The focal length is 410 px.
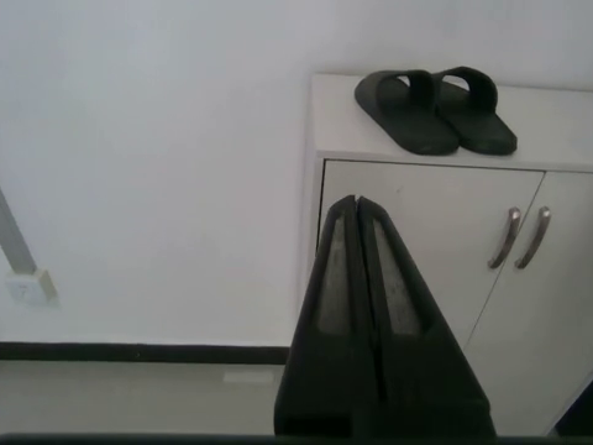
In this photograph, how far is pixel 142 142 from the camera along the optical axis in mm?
657

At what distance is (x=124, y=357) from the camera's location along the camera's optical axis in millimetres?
927

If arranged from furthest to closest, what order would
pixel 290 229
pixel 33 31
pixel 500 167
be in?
1. pixel 290 229
2. pixel 33 31
3. pixel 500 167

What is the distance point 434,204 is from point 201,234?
0.47m

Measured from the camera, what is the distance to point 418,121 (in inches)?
16.61

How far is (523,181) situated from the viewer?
404mm

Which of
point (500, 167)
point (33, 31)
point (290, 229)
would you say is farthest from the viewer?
point (290, 229)

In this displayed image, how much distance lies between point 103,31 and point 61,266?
0.45 meters

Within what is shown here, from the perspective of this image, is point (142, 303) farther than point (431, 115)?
Yes

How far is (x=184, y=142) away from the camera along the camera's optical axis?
65.7 cm

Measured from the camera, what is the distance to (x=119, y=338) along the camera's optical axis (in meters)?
0.90

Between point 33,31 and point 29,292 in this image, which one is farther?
point 29,292

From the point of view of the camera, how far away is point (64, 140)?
653 mm

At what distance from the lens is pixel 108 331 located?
2.925 feet

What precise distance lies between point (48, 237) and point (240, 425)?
522mm

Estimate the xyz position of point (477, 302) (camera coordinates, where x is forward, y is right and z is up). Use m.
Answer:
(0.508, 0.238, -0.104)

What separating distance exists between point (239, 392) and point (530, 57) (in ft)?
2.85

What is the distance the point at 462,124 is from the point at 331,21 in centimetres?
26.5

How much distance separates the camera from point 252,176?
0.69 m

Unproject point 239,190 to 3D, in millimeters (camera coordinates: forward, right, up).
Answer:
(706, -100, 56)

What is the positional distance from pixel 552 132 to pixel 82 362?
1024 millimetres

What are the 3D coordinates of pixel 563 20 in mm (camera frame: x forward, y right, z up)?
(571, 403, 305)
